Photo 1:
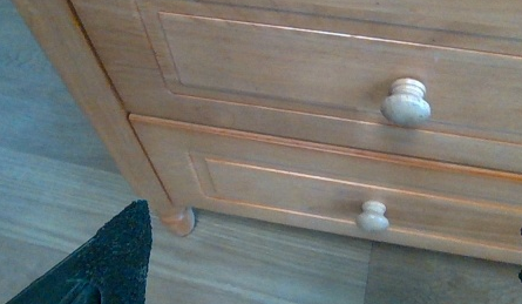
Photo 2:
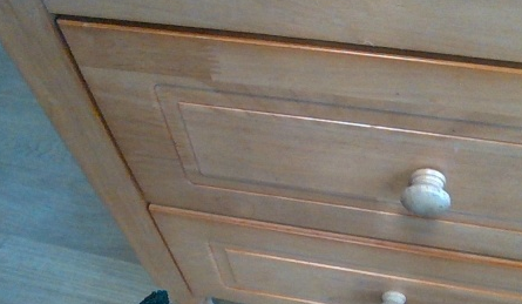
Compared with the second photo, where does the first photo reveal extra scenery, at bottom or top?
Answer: Bottom
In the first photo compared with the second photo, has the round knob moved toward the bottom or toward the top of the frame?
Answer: Toward the top
